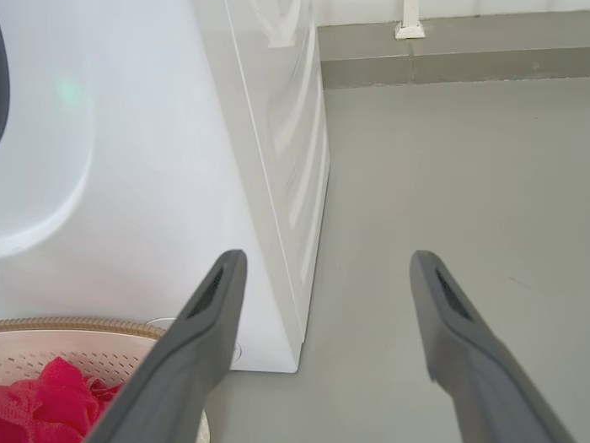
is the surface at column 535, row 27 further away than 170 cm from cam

No

